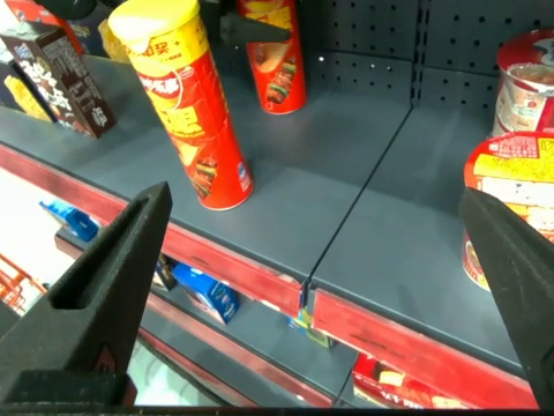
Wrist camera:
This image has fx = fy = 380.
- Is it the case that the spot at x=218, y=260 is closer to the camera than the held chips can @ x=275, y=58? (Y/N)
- Y
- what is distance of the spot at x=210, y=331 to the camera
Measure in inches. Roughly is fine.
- Approx. 32in
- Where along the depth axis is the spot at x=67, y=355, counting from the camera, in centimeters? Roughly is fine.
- Approx. 7cm
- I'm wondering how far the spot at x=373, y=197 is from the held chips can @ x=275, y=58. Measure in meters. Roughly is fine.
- Approx. 0.21m
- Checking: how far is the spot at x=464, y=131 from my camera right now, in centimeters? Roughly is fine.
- Approx. 44cm
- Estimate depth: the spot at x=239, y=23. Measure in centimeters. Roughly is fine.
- Approx. 38cm
